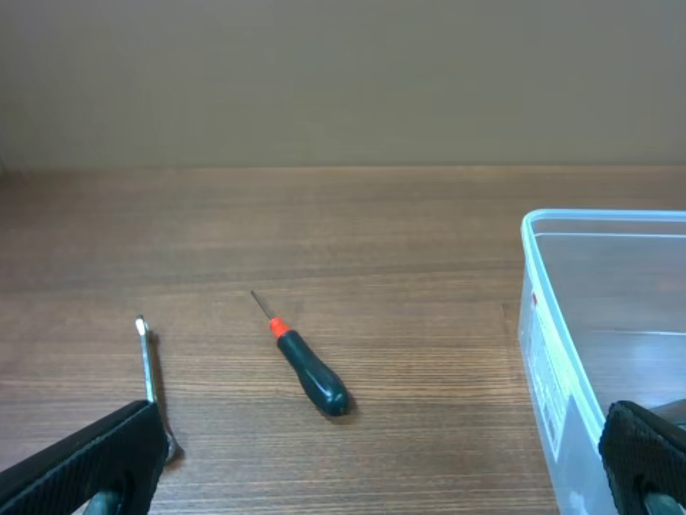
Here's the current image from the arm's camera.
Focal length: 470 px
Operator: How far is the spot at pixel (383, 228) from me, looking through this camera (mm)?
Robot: About 484 millimetres.
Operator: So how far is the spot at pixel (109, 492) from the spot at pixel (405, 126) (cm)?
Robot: About 56.0 centimetres.
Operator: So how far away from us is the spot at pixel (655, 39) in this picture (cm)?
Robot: About 49.8 centimetres.
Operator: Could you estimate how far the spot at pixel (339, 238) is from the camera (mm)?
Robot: About 473 millimetres.
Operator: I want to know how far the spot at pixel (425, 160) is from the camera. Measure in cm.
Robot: About 61.3 centimetres.
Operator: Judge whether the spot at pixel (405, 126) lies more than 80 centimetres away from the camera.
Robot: No.
